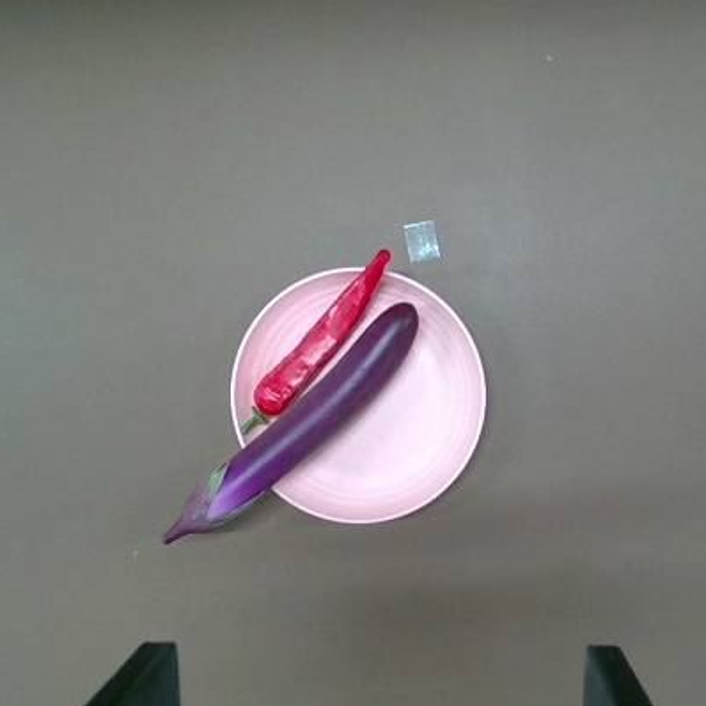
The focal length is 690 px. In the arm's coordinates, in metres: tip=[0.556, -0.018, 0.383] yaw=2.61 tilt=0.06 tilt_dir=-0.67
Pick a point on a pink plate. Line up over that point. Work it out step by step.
Pink plate: pixel (408, 446)
Going straight down, the gripper lands at: (442, 440)
Gap right in the image ~ -0.027 m
Gap up in the image ~ -0.005 m
Image right, in the arm's axes = (cos(yaw), sin(yaw)) = (cos(2.61), sin(2.61)) = (-0.862, 0.507)
Image up, in the arm's axes = (-sin(yaw), cos(yaw)) = (-0.507, -0.862)
Move = gap right * image right + gap up * image up = -0.027 * (-0.862, 0.507) + (-0.005) * (-0.507, -0.862) = (0.026, -0.009) m
Goal = tip + move = (0.556, -0.018) + (0.026, -0.009) = (0.582, -0.027) m
Distance to move = sqrt(0.026**2 + (-0.009)**2) = 0.028 m
Lined up to begin with (within 0.02 m)? 0.028 >= 0.02, so no
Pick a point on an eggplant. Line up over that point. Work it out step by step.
Eggplant: pixel (357, 378)
Going straight down, the gripper lands at: (442, 440)
Gap right in the image ~ -0.060 m
Gap up in the image ~ 0.051 m
Image right, in the arm's axes = (cos(yaw), sin(yaw)) = (cos(2.61), sin(2.61)) = (-0.862, 0.507)
Image up, in the arm's axes = (-sin(yaw), cos(yaw)) = (-0.507, -0.862)
Move = gap right * image right + gap up * image up = -0.060 * (-0.862, 0.507) + 0.051 * (-0.507, -0.862) = (0.026, -0.074) m
Goal = tip + move = (0.556, -0.018) + (0.026, -0.074) = (0.582, -0.092) m
Distance to move = sqrt(0.026**2 + (-0.074)**2) = 0.078 m
Lined up to begin with (within 0.02 m)? 0.078 >= 0.02, so no
